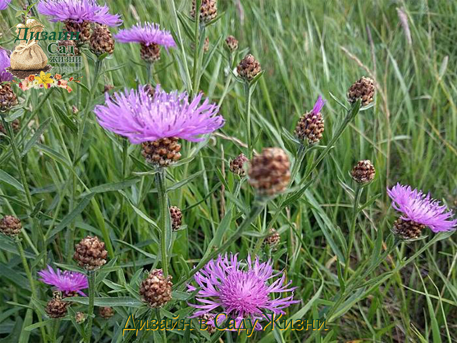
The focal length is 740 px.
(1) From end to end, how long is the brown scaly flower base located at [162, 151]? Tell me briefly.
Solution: Roughly 1.4 centimeters.
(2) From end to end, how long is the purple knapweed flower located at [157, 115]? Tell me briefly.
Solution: Roughly 4.4 centimeters.
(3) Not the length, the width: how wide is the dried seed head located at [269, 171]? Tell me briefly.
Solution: 1.3 centimeters
